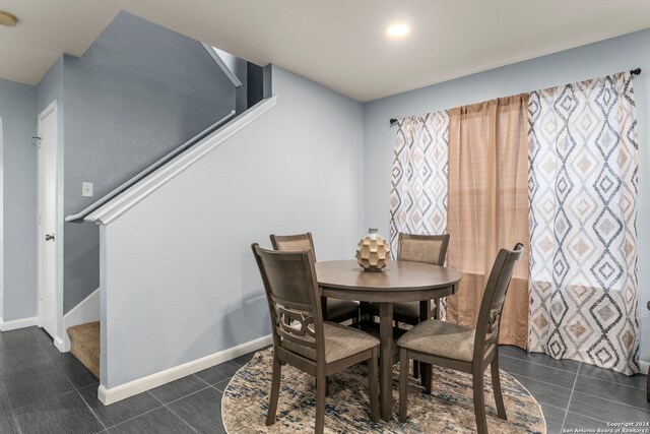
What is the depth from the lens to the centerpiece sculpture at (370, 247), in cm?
229.5
